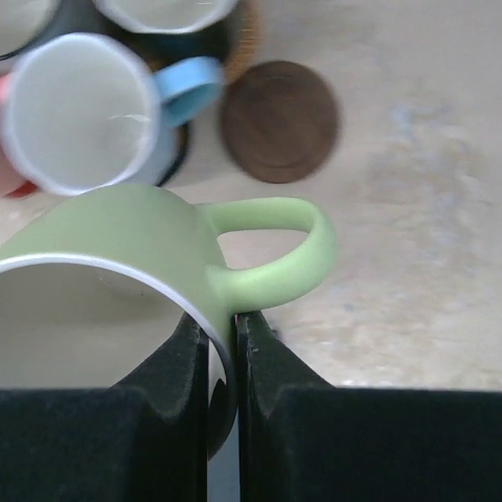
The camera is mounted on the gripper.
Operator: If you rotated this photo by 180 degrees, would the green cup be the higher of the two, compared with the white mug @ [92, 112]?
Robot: Yes.
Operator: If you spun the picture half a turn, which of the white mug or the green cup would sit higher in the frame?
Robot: The green cup.
